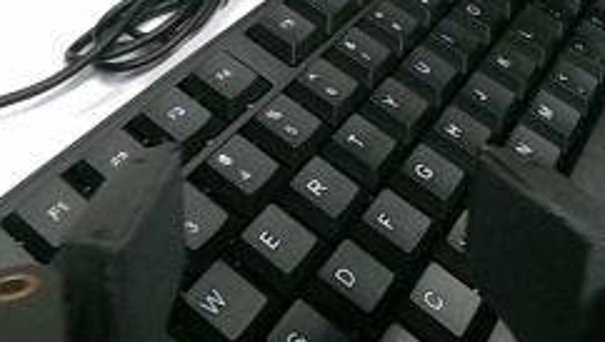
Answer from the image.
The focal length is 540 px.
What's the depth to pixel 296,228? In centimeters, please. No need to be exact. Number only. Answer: 13
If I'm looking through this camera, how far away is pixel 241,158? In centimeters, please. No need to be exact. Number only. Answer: 14
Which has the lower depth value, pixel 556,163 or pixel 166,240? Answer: pixel 166,240
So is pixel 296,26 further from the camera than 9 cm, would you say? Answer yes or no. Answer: Yes
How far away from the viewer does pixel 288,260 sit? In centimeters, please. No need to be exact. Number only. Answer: 12
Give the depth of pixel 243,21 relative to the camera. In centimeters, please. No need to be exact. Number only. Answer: 17
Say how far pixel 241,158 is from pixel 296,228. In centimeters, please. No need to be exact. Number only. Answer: 2
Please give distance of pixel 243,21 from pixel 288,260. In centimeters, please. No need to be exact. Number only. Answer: 8
